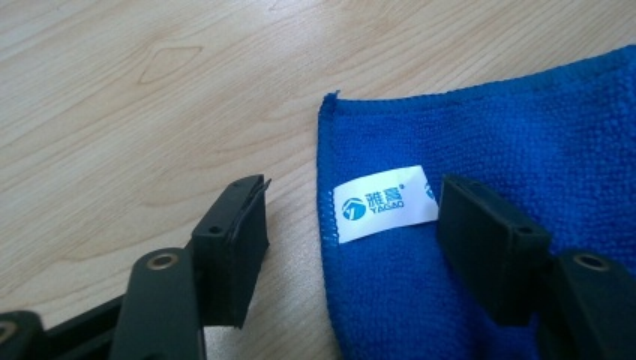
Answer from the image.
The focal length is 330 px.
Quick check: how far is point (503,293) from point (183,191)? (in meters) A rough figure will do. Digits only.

0.10

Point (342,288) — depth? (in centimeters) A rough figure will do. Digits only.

10

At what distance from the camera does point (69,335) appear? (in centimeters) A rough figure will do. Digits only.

6

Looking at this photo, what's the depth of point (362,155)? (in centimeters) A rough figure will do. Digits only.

11

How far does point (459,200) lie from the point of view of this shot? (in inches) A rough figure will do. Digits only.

3

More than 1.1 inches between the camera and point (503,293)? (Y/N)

Y

